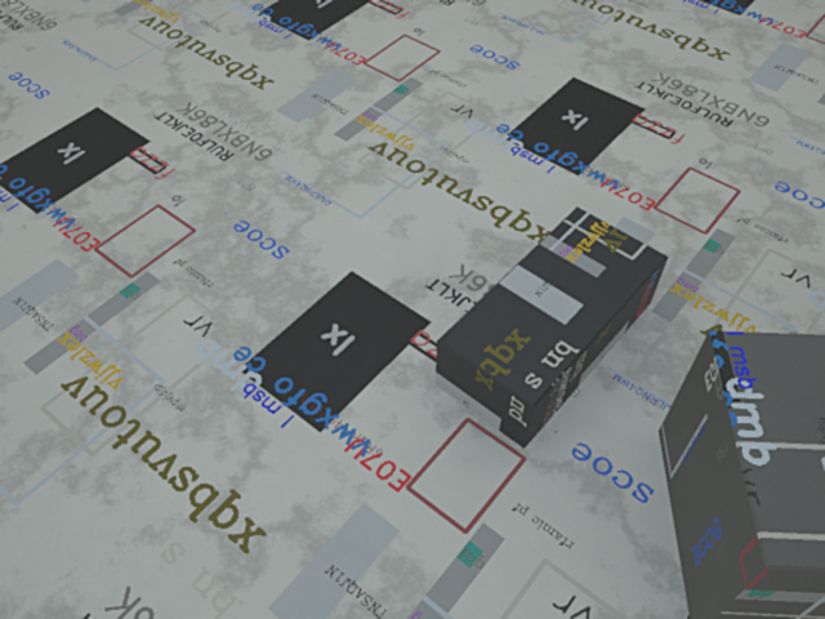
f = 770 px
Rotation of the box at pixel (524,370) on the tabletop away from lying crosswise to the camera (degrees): 49
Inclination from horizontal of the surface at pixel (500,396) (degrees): 90
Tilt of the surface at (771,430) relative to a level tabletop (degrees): 0
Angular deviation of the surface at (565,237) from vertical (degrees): 90
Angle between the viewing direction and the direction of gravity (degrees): 38
